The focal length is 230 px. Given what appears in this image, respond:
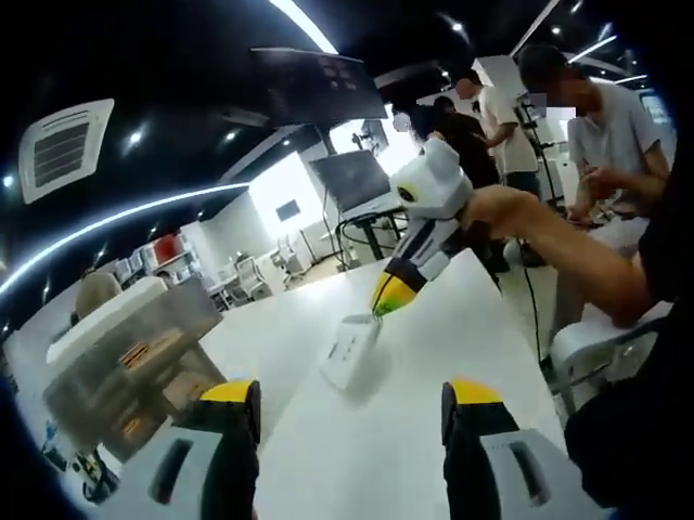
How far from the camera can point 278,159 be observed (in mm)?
4438

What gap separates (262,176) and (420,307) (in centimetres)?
527.5

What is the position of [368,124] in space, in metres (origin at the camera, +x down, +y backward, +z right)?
(-1.144, -1.463, 0.129)

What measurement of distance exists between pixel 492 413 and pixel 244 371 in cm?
43.6

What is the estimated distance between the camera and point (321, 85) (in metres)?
0.596

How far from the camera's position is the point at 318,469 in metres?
0.155

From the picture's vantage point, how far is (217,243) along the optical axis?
518.7 centimetres

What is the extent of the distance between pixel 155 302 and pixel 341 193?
649mm

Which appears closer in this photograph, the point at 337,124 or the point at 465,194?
the point at 465,194

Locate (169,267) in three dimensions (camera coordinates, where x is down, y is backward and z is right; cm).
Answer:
(-16.9, -379.8, -390.6)

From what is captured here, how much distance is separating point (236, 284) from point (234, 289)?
0.104 metres

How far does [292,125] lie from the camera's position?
561mm

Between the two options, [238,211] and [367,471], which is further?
[238,211]

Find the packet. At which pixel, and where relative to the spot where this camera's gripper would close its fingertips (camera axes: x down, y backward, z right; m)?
(349, 353), offset (0.049, -0.152, 0.001)

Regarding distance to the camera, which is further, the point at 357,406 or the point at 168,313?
the point at 357,406

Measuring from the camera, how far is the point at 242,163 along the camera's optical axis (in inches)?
150.90

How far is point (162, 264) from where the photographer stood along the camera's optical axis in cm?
359.6

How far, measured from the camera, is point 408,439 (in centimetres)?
15.8
